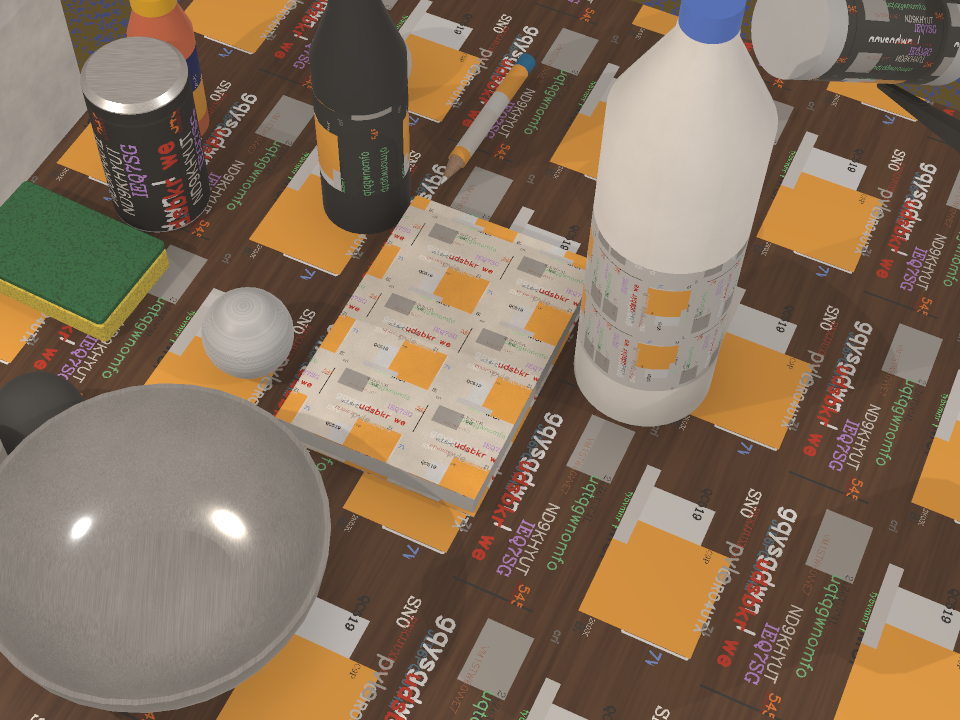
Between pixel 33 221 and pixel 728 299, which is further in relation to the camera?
pixel 33 221

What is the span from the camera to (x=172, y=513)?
0.905m

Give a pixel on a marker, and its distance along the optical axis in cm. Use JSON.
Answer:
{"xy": [489, 115], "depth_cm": 108.1}

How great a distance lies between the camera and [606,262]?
2.784ft

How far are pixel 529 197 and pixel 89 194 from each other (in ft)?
0.986

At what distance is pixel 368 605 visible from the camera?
88.1 centimetres

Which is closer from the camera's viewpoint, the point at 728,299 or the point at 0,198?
the point at 728,299

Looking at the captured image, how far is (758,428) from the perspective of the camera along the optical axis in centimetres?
95.4

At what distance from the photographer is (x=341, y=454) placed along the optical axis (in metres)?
0.931

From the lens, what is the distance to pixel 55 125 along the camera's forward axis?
1587 millimetres

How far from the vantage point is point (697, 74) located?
737 millimetres

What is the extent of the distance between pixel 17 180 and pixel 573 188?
73.3 cm

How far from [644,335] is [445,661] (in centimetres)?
21.6

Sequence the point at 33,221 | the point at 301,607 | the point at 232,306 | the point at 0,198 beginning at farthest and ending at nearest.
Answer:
the point at 0,198 > the point at 33,221 > the point at 232,306 > the point at 301,607

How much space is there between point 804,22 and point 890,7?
5.5cm

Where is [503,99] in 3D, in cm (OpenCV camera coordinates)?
(1.7, -18.5, 109.1)

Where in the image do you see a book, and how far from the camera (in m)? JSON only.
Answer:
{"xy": [439, 354], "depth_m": 0.954}

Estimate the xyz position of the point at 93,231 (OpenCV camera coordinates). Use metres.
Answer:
(-0.251, -0.083, 0.998)

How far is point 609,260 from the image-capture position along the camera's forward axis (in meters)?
0.844
